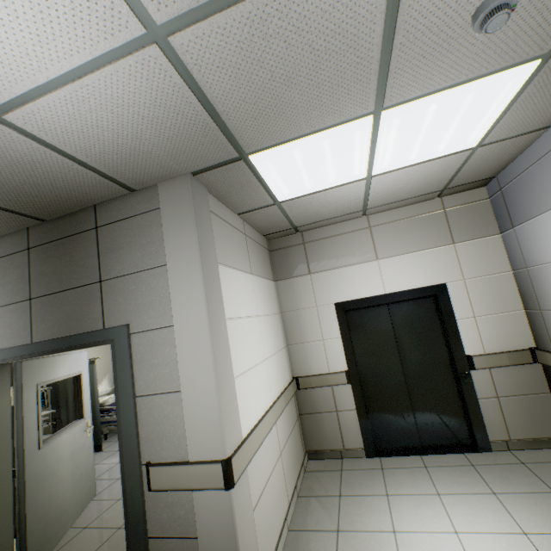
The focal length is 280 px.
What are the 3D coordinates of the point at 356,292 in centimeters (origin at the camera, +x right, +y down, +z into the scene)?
(118, 24, 401)

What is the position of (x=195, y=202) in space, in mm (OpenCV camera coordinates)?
(-648, -585, 2217)

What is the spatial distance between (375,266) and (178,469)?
3.31m

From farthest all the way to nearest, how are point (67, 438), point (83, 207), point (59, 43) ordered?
1. point (67, 438)
2. point (83, 207)
3. point (59, 43)

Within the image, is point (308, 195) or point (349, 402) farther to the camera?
point (349, 402)

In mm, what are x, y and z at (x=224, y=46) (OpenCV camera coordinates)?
(-238, -1060, 1277)

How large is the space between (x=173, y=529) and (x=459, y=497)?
2.69 metres

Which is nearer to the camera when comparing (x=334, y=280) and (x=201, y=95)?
(x=201, y=95)

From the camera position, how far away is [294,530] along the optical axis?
267 centimetres

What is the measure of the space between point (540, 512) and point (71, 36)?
454cm

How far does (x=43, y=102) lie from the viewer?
4.58ft

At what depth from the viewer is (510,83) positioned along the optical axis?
185 cm

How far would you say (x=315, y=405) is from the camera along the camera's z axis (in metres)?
3.99

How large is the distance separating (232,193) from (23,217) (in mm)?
1860

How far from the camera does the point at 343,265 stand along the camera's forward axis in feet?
13.5

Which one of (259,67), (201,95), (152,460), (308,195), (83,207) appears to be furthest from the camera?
(308,195)

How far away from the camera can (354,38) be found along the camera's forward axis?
135 cm

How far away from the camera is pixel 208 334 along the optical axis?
2.02 m

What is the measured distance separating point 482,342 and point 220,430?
136 inches

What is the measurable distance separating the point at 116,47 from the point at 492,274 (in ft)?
14.3

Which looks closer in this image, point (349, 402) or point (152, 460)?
point (152, 460)

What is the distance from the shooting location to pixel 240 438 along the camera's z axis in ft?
6.98

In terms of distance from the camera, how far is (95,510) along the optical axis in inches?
142
